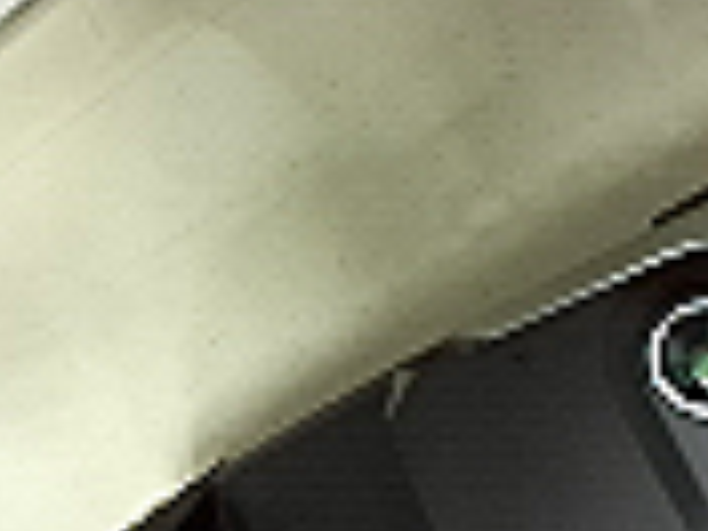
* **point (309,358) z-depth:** 756 millimeters
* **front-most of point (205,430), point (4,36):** point (205,430)
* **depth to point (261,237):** 779 millimeters
